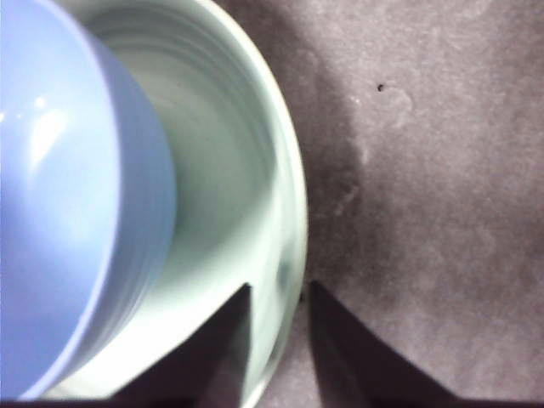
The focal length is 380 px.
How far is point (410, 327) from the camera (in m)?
0.127
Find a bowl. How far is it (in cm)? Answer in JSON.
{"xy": [89, 182], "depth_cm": 16.4}
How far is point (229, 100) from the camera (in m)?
0.146
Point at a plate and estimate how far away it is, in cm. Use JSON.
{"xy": [208, 84], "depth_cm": 15.1}
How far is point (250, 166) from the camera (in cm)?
14.4
